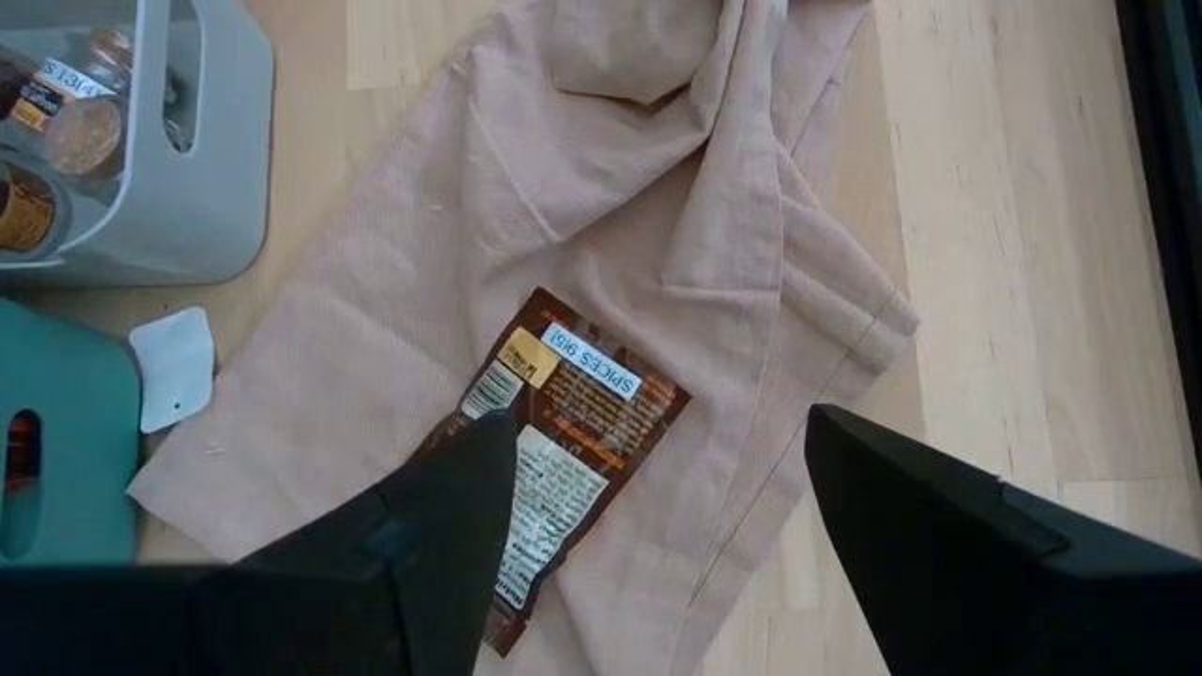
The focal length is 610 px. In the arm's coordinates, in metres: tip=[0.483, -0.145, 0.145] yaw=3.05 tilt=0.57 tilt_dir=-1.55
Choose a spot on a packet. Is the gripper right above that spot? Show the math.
Packet: at (594, 402)
Where the gripper would land: (651, 452)
Gap right in the image ≈ -0.022 m
Gap up in the image ≈ 0.019 m
Image right, in the arm's axes = (cos(yaw), sin(yaw)) = (cos(3.05), sin(3.05)) = (-0.996, 0.091)
Image up, in the arm's axes = (-sin(yaw), cos(yaw)) = (-0.091, -0.996)
Move = gap right × image right + gap up × image up = -0.022 × (-0.996, 0.091) + 0.019 × (-0.091, -0.996) = (0.020, -0.021) m
New position = tip + move = (0.483, -0.145) + (0.020, -0.021) = (0.503, -0.166) m
Length of the move = √(0.020² + (-0.021)²) = 0.029 m
Lined up (within 0.02 m)? 0.029 ≥ 0.02, so no
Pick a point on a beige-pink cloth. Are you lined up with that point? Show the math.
Beige-pink cloth: at (598, 169)
Where the gripper would land: (651, 452)
Gap right in the image ≈ -0.020 m
Gap up in the image ≈ 0.111 m
Image right, in the arm's axes = (cos(yaw), sin(yaw)) = (cos(3.05), sin(3.05)) = (-0.996, 0.091)
Image up, in the arm's axes = (-sin(yaw), cos(yaw)) = (-0.091, -0.996)
Move = gap right × image right + gap up × image up = -0.020 × (-0.996, 0.091) + 0.111 × (-0.091, -0.996) = (0.010, -0.112) m
New position = tip + move = (0.483, -0.145) + (0.010, -0.112) = (0.493, -0.257) m
Length of the move = √(0.010² + (-0.112)²) = 0.112 m
Lined up (within 0.02 m)? 0.112 ≥ 0.02, so no
